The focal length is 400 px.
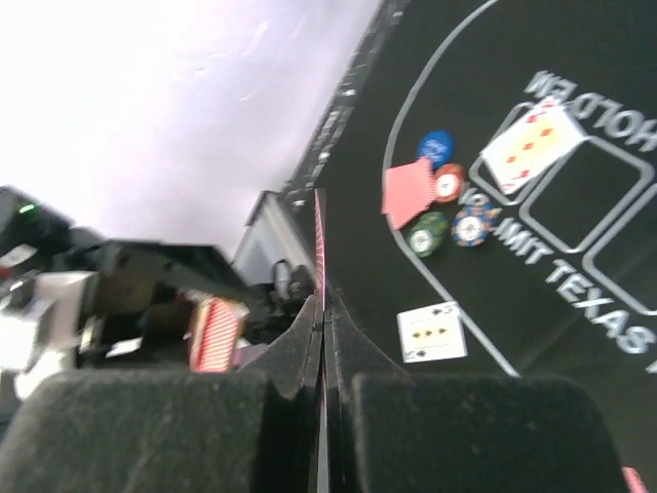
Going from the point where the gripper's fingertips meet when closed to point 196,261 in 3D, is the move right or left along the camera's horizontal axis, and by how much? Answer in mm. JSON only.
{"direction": "left", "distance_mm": 112}

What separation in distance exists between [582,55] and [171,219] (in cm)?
70.4

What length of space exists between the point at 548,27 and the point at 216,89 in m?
0.485

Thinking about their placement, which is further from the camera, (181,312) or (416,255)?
(416,255)

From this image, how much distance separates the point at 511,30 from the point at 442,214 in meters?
0.215

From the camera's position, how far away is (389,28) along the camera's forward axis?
597 millimetres

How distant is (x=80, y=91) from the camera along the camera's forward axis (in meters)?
0.579

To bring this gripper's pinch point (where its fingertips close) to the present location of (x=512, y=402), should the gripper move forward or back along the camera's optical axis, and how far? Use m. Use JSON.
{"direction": "back", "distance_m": 0.117}

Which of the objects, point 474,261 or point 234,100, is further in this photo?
point 234,100

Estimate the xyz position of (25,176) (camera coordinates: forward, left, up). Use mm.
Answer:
(625, 477, 117)

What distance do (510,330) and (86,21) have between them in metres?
0.649

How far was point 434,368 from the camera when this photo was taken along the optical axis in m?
0.480

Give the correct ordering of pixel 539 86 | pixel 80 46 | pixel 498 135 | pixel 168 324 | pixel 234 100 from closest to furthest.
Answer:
1. pixel 168 324
2. pixel 539 86
3. pixel 498 135
4. pixel 80 46
5. pixel 234 100

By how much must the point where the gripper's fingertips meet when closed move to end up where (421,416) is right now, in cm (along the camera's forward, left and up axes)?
(-11.8, -0.9, 0.7)

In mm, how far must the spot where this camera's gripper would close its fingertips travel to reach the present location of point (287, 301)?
483

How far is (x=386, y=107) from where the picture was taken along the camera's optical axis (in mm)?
587

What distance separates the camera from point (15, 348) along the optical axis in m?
0.254

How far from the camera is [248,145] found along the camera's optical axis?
2.483 feet

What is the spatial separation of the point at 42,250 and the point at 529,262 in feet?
1.434

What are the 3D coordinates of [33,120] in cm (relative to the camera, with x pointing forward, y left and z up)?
(57.9, 43.0, 18.9)

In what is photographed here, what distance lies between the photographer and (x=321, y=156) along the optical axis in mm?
704

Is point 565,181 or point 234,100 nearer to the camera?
point 565,181

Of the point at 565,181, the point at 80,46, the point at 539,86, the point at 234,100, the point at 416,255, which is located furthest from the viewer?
the point at 234,100

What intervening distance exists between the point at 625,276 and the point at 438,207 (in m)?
0.211

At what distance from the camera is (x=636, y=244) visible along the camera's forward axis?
0.333 metres

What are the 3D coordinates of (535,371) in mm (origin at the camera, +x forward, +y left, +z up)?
(388, -201, -117)

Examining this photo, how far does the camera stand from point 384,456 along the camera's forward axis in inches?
1.18
